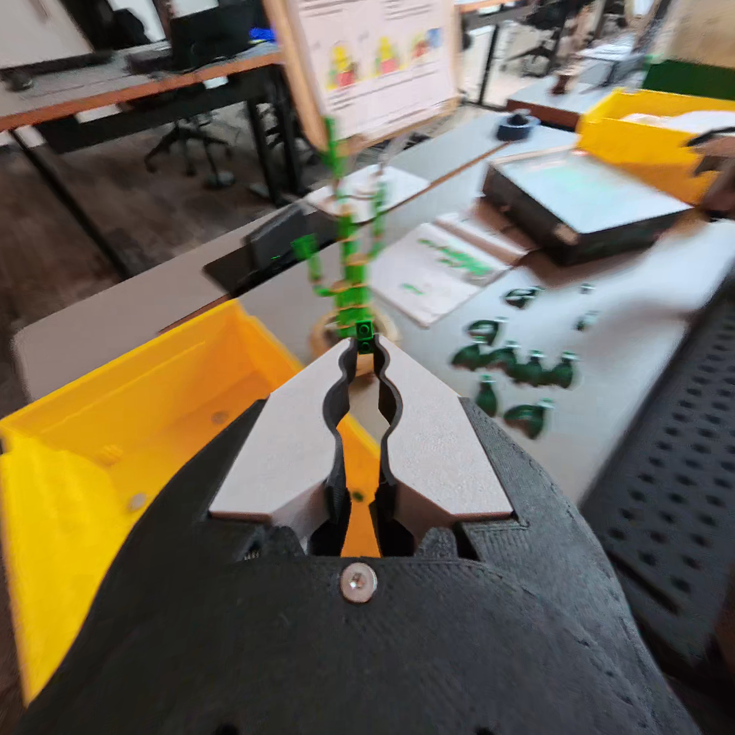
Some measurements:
Is the surface at (x=339, y=690) nearer the camera than the surface at (x=707, y=722), or is it the reverse?
(A) the surface at (x=339, y=690)
(B) the surface at (x=707, y=722)
Answer:
A
Looking at this photo, what's the depth of the surface at (x=106, y=369)?
(A) 0.175 metres
(B) 0.277 metres
(C) 0.438 metres
Answer:
B
quick q: the surface at (x=379, y=62) under 1 metre from the cam?
(A) No
(B) Yes
Answer:
B
Please give distance of the surface at (x=106, y=369) from the surface at (x=23, y=46).
(A) 7.155 metres
(B) 4.464 metres
Answer:
B
which is deeper the surface at (x=342, y=518) or the surface at (x=108, y=206)
(A) the surface at (x=108, y=206)
(B) the surface at (x=342, y=518)
Answer:
A
What's the distance to the surface at (x=23, y=46) from the camera position?
(A) 1.228 metres
(B) 5.524 metres
(C) 11.715 metres
(D) 2.605 metres
Answer:
D
Distance between the surface at (x=379, y=62) and the surface at (x=108, y=206) please
(A) 2.600 metres
(B) 4.112 metres
Answer:
A
Tell me how far it is between the surface at (x=707, y=722) and the surface at (x=339, y=690).
(A) 1.296 metres
(B) 2.229 metres
(C) 0.753 metres
(D) 0.438 metres
Answer:
D
